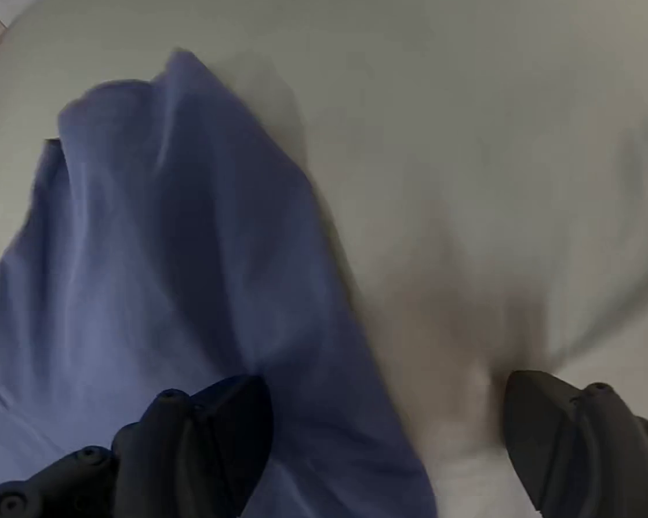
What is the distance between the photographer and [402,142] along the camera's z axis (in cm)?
9.3

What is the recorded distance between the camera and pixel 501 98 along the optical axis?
0.090 meters

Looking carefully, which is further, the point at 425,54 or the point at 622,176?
the point at 425,54

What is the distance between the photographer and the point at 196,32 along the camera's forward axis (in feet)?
0.447

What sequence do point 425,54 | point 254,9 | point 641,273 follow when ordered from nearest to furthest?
point 641,273
point 425,54
point 254,9

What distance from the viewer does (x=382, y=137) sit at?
95 millimetres

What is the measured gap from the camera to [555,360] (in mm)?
68

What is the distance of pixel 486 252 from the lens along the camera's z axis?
80mm

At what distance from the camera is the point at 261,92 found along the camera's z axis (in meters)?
0.112

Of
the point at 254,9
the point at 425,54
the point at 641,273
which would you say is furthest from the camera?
the point at 254,9

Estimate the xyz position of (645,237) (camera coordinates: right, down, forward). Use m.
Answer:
(0.097, -0.005, 0.067)

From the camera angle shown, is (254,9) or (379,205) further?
(254,9)

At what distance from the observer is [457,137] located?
9.0 centimetres

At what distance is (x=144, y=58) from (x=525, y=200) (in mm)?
191

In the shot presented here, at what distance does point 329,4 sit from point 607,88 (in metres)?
0.124

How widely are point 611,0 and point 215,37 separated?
20.9cm

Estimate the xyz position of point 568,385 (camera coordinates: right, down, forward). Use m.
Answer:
(0.064, 0.036, 0.068)

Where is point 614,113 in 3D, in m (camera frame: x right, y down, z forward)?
(0.102, -0.052, 0.078)

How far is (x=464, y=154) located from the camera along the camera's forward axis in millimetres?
88

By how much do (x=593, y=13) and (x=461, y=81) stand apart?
0.322 ft

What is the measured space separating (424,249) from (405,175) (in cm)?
2.3

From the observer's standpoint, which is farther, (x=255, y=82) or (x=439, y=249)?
(x=255, y=82)

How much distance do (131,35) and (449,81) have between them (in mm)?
197
